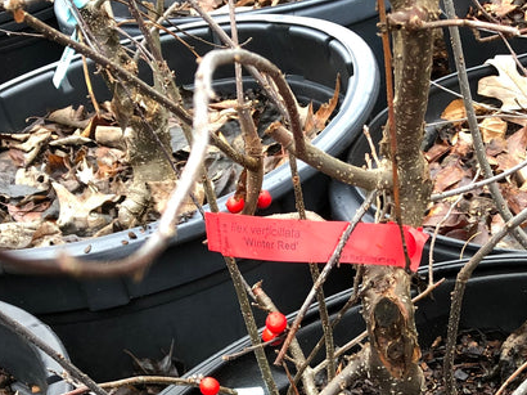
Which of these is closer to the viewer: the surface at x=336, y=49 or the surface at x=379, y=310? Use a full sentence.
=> Depth-wise, of the surface at x=336, y=49 and the surface at x=379, y=310, the nearer is the surface at x=379, y=310.
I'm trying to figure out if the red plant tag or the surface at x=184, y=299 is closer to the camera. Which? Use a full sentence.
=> Of the surface at x=184, y=299 and the red plant tag, the one nearer the lens is the red plant tag.
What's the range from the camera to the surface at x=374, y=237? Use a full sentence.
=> The surface at x=374, y=237 is at a depth of 35 inches.
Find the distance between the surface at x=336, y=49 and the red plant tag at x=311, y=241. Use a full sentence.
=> The estimated distance from the red plant tag at x=311, y=241 to the surface at x=336, y=49 is 30 inches.
